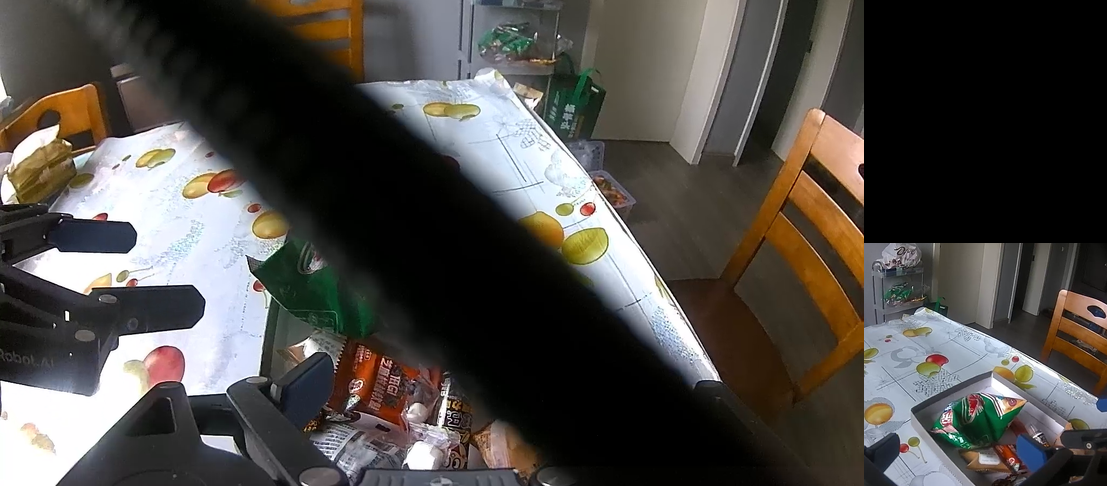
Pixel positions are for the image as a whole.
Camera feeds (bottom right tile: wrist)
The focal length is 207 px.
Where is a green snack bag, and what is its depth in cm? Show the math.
Location: (978, 420)
Endpoints: (956, 399), (1003, 433)
Size in the image = √((1003 - 956)² + (433 - 399)²) = 58 px
True size ≈ 8.1 cm
Depth = focal length · true size / size in the image = 207 · 8.1 / 58 = 28.9 cm
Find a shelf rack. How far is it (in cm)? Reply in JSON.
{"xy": [897, 289], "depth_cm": 133.2}
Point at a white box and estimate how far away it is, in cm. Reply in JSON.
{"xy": [1032, 405], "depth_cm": 36.2}
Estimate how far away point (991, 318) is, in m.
2.447
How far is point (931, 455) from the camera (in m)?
0.301
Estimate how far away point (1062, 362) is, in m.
2.026
